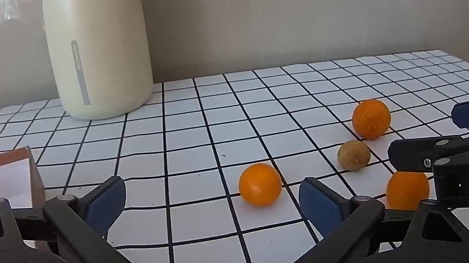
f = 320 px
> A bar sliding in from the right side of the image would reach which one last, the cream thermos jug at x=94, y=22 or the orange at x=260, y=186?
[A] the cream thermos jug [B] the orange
[A]
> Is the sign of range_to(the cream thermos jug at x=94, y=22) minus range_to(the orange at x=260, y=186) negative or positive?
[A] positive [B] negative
[A]
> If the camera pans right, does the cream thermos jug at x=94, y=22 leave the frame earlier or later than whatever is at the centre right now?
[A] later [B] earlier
[B]
